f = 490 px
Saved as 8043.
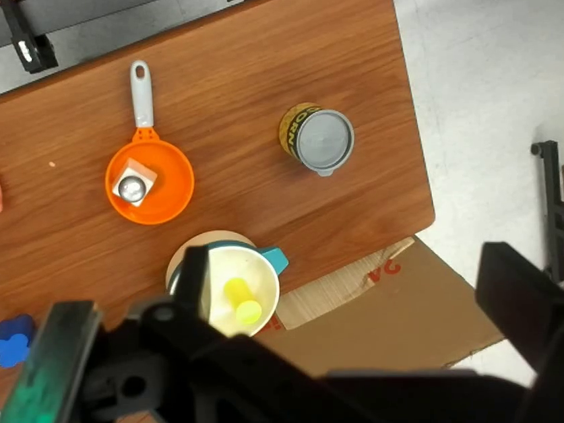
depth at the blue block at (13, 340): 19.6 inches
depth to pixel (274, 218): 23.1 inches
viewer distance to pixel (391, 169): 24.0 inches
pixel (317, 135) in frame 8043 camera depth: 19.9 inches
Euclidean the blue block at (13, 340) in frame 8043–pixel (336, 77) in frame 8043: 17.3 inches
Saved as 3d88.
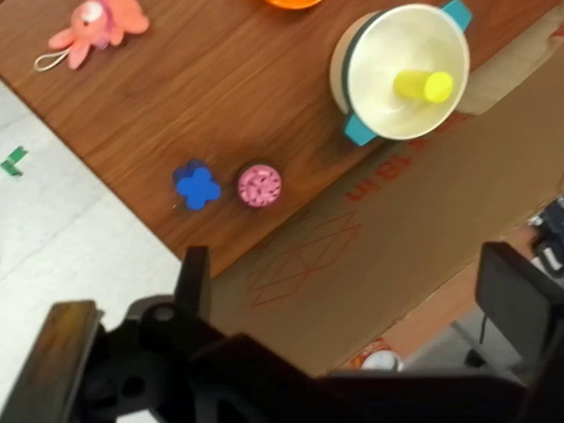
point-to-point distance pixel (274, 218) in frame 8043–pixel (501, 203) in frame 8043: 48.6 inches
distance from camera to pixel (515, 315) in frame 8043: 5.6 inches
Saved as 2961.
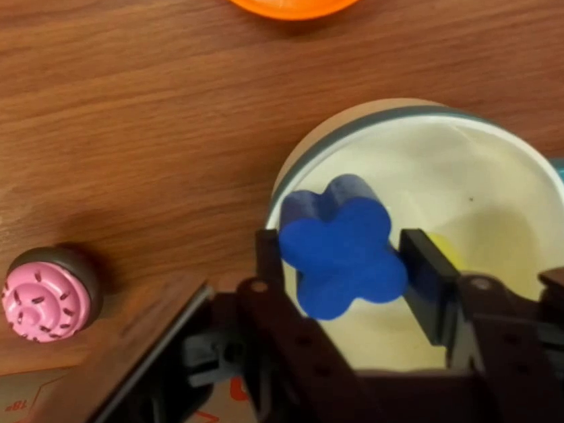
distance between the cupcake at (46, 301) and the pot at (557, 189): 8.7 inches
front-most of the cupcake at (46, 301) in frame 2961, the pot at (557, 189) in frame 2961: The pot
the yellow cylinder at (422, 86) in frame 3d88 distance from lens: 19.0 inches
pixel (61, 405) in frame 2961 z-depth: 3.3 inches
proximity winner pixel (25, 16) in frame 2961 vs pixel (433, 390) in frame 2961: Pixel (433, 390) in frame 2961
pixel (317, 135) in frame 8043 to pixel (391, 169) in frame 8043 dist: 5.7 inches
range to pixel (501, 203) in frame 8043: 63.0 inches
